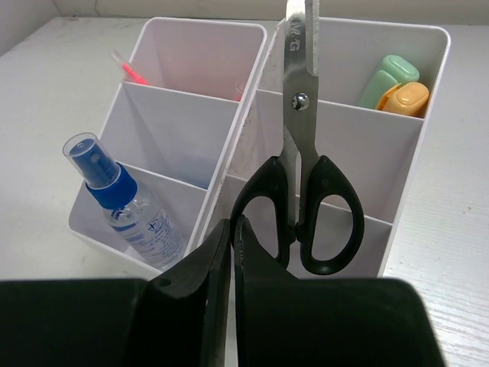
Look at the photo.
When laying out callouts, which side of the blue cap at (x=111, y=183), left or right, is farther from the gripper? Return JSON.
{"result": "left"}
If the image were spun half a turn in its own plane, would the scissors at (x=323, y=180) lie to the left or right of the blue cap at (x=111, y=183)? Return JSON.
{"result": "left"}
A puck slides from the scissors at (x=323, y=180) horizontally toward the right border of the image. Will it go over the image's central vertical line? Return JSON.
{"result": "no"}
